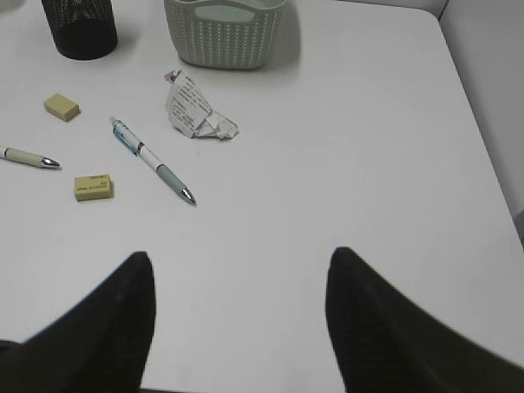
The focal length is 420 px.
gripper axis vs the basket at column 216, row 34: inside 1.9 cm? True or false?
false
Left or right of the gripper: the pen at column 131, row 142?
Left.
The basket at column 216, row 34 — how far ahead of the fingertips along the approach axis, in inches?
16.5 in.
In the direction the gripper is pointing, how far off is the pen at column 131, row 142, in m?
0.329 m more.
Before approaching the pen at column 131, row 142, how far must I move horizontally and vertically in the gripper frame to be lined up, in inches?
Go 4.4 in to the left and 2.5 in down.
